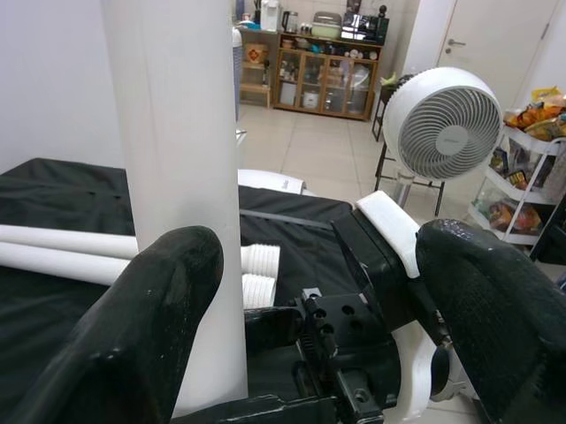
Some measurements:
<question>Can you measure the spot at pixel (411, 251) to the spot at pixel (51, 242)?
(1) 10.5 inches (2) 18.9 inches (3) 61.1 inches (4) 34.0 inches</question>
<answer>(2) 18.9 inches</answer>
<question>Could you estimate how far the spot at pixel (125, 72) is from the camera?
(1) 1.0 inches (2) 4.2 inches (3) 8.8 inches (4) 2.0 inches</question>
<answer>(2) 4.2 inches</answer>
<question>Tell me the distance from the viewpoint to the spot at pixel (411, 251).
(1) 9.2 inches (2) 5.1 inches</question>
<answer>(2) 5.1 inches</answer>
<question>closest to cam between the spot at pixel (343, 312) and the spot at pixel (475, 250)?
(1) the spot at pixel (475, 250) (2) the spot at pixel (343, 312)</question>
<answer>(1) the spot at pixel (475, 250)</answer>
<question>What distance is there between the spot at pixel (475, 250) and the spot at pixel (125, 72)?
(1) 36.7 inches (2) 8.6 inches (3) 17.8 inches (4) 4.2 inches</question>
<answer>(4) 4.2 inches</answer>
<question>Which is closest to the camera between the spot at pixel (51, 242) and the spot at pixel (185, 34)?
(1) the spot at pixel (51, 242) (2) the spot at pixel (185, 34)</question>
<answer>(2) the spot at pixel (185, 34)</answer>
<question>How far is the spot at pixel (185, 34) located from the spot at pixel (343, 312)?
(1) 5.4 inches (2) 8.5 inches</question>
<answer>(1) 5.4 inches</answer>
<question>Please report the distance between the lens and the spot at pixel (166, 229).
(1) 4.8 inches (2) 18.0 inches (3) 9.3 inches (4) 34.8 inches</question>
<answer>(1) 4.8 inches</answer>
